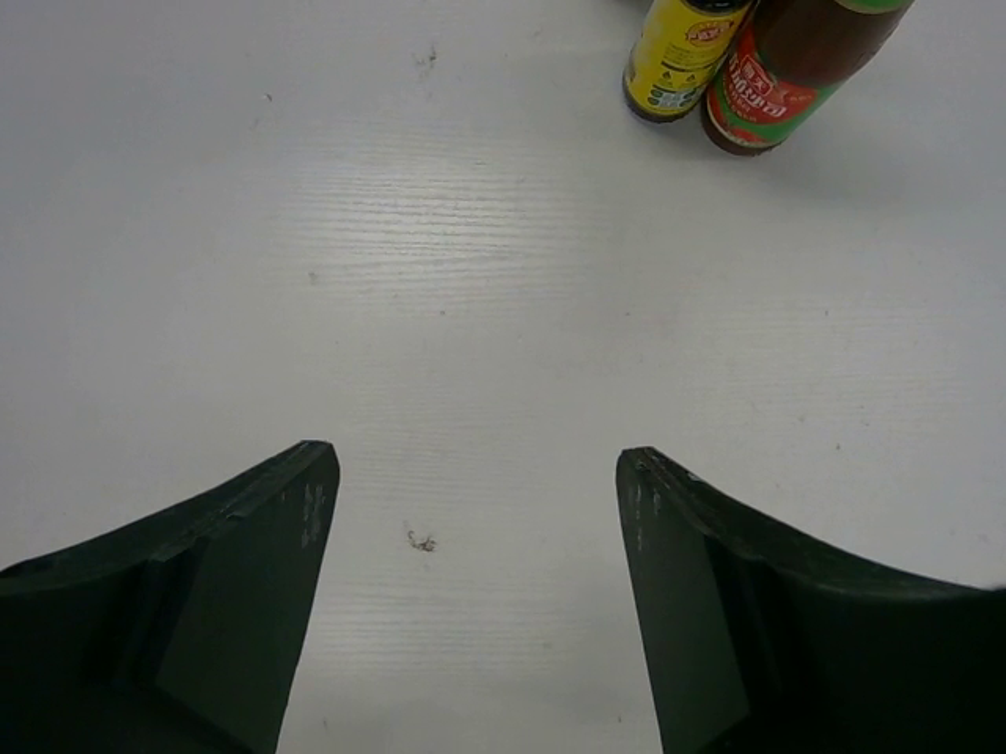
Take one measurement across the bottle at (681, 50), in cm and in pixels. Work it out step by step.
Physical span ≈ 3.8 cm
Endpoints: (643, 30), (715, 69)
Span in the image = √((715 - 643)² + (69 - 30)²) = 82 px
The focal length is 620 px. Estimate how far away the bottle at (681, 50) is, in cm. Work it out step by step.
Depth = focal length × physical span / span in the image = 620 × 3.8 / 82 = 28.7 cm
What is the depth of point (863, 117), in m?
0.336
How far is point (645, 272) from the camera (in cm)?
33.8
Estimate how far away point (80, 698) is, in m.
0.061
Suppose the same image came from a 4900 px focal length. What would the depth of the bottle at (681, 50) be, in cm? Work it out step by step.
Depth = focal length × physical span / span in the image = 4900 × 3.8 / 82 = 227.1 cm
